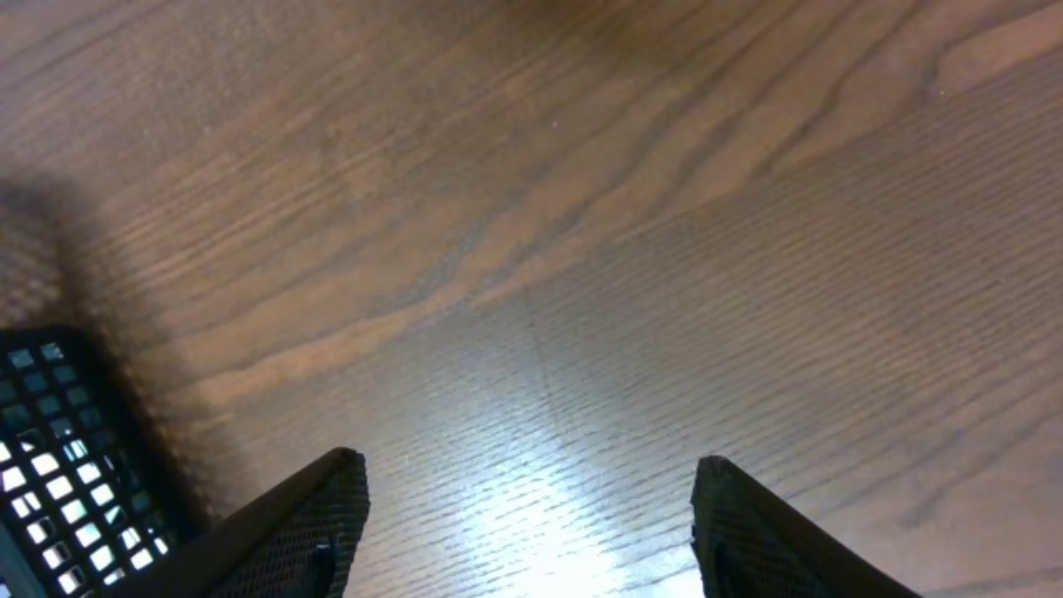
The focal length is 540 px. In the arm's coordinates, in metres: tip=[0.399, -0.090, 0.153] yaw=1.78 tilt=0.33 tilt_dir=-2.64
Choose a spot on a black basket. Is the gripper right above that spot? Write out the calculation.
Black basket: at (97, 517)
Going straight down, the gripper lands at: (561, 332)
Error right in the image ≈ -0.208 m
Error up in the image ≈ -0.084 m
Image right, in the arm's axes = (cos(yaw), sin(yaw)) = (cos(1.78), sin(1.78)) = (-0.208, 0.978)
Image up, in the arm's axes = (-sin(yaw), cos(yaw)) = (-0.978, -0.208)
Move = error right * image right + error up * image up = -0.208 * (-0.208, 0.978) + (-0.084) * (-0.978, -0.208) = (0.125, -0.186) m
New position = tip + move = (0.399, -0.090) + (0.125, -0.186) = (0.524, -0.276) m
Distance to move = sqrt(0.125^2 + (-0.186)^2) = 0.224 m
Lined up (within 0.02 m)? 0.224 >= 0.02, so no
